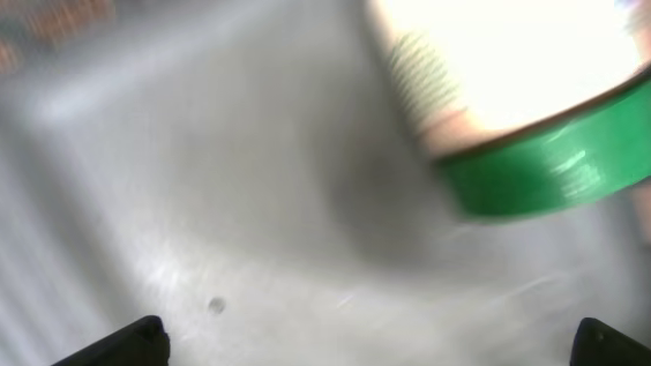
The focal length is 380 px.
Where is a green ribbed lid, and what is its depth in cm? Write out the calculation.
Location: (569, 162)
Edge pixels: (554, 119), (588, 201)
Size in pixels = sqrt((588 - 554)^2 + (201 - 119)^2) = 89 px
Physical size ≈ 2.4 cm
Distance from the camera = focal length * physical size / size in pixels = 380 * 2.4 / 89 = 10.2 cm
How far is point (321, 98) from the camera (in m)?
0.152
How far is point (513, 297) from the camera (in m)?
0.167
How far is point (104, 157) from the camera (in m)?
0.154
